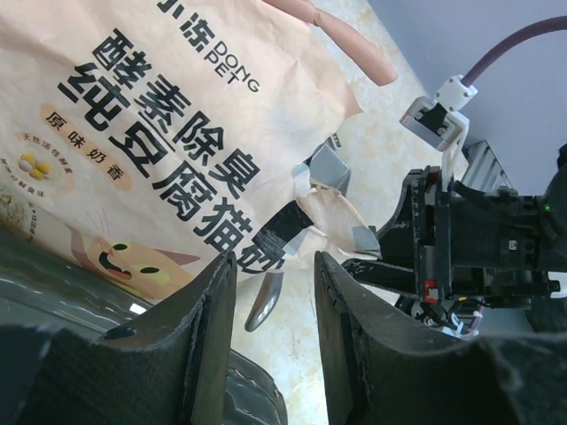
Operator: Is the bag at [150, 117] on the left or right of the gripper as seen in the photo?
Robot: left
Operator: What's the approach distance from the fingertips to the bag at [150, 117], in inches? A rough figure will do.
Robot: 3 in
